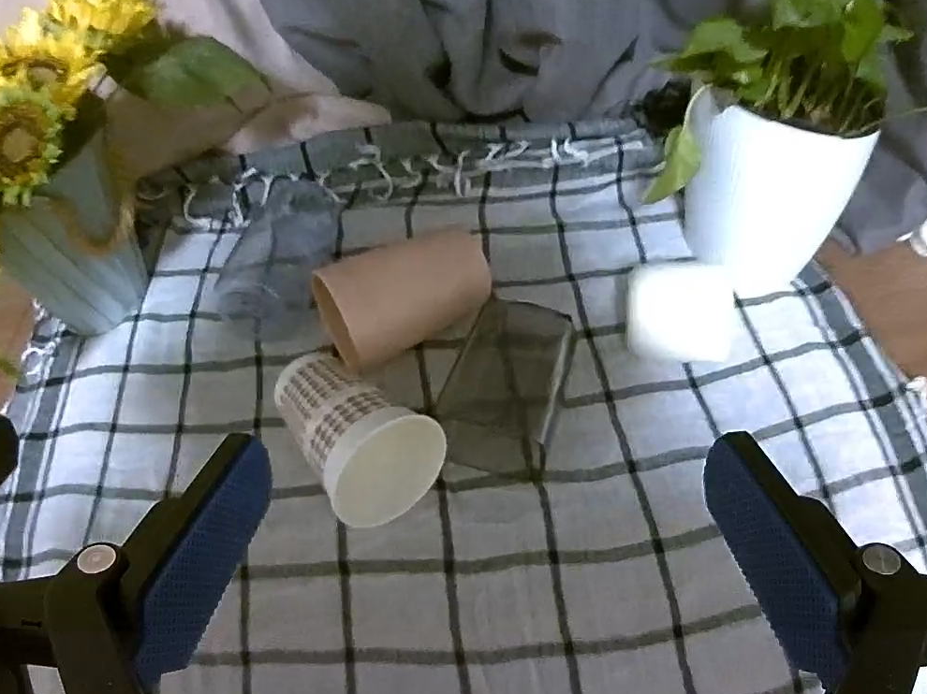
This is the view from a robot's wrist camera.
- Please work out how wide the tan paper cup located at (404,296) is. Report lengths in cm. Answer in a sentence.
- The tan paper cup located at (404,296) measures 6.7 cm across.
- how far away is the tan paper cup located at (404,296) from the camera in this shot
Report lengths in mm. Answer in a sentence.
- The depth of the tan paper cup located at (404,296) is 361 mm.
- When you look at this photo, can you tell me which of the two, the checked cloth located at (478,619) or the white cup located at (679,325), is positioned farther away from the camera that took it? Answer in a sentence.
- Of the checked cloth located at (478,619) and the white cup located at (679,325), the more distant from the viewpoint is the white cup.
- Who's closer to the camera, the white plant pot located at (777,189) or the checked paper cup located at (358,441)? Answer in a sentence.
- Between the white plant pot located at (777,189) and the checked paper cup located at (358,441), the lens is nearest to the checked paper cup.
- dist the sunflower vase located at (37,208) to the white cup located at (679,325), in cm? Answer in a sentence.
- The straight-line distance between the sunflower vase located at (37,208) and the white cup located at (679,325) is 43.6 cm.
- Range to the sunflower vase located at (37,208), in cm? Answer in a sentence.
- Looking through the camera, the sunflower vase located at (37,208) is about 30.4 cm away.
